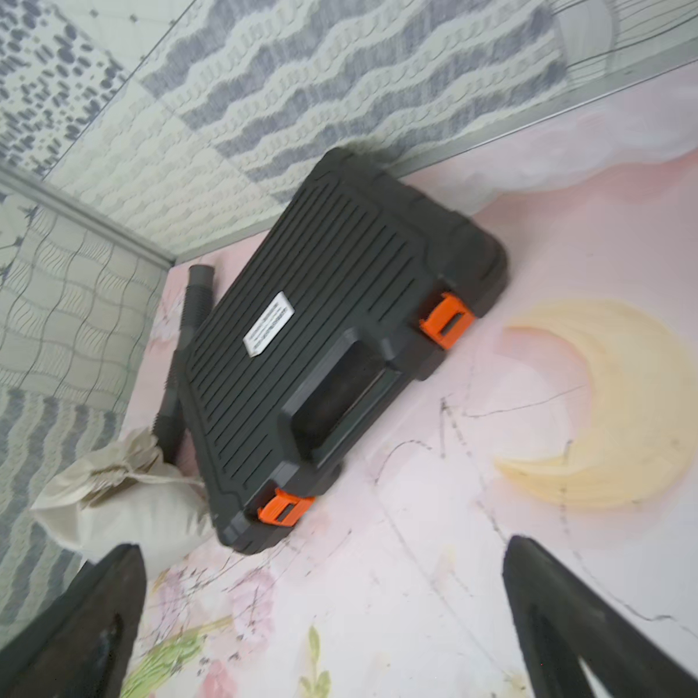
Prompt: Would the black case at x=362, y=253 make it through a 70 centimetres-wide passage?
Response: yes

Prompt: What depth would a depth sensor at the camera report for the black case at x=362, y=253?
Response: 38.1 centimetres

